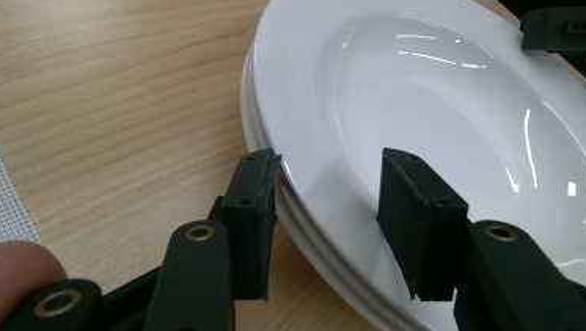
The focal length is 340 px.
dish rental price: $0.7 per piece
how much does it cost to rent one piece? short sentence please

it costs $0.7 to rent one piece.

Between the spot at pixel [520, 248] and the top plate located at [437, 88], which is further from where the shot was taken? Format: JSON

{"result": "top plate located at [437, 88]"}

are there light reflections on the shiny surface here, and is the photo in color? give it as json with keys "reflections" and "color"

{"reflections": true, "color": true}

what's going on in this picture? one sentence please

a black two-fingered gripper is reaching over the edge of a stack of white plates on a wooden table.

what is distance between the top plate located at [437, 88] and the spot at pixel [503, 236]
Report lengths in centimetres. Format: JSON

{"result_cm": 15.5}

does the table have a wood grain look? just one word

yes

